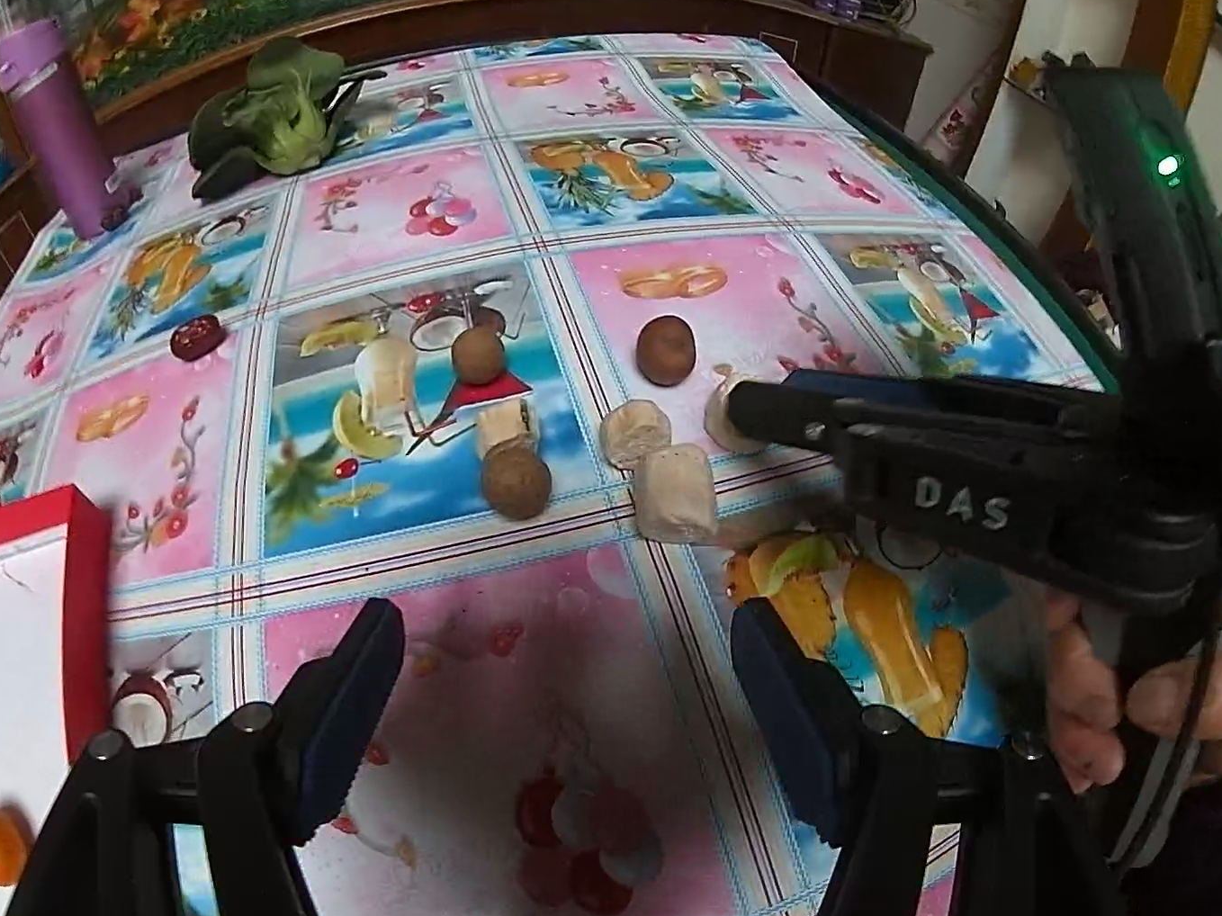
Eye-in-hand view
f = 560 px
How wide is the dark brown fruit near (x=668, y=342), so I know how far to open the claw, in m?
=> About 0.023 m.
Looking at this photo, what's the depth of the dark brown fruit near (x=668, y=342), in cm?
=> Maybe 19.8 cm.
